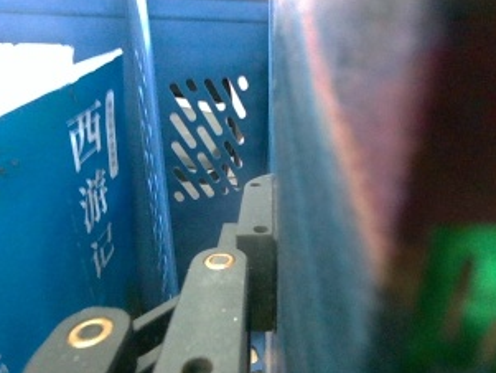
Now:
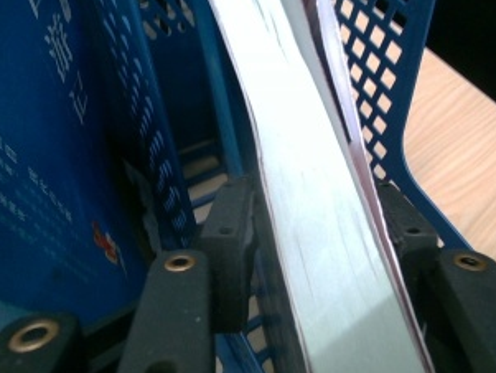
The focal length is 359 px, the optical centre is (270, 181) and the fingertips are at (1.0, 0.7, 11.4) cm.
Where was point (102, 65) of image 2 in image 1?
[140, 221]
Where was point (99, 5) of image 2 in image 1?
[146, 166]
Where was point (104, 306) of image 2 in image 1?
out of view
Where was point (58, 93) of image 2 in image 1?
[77, 243]
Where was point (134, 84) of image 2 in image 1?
[159, 242]
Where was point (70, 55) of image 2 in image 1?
[104, 207]
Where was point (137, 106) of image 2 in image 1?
[161, 265]
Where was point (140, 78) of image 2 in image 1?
[162, 234]
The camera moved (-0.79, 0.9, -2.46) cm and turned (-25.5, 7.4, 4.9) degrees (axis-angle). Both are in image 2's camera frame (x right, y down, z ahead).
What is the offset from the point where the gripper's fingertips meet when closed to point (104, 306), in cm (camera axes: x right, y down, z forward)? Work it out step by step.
Same point in image 1: out of view, so can't triangulate
Depth ~ 12.8 cm
Right of the camera = (x - centre x) * depth / focal length = (104 - 270) * 12.8 / 359 = -5.9 cm
Down from the camera = (y - centre y) * depth / focal length = (306 - 181) * 12.8 / 359 = 4.5 cm
From the fingertips = (right, down, depth) - fingertips = (-5.9, 4.5, 12.8) - (1.0, 0.7, 11.4) = (-6.9, 3.8, 1.4) cm
Would the fingertips close on that exact spot? no
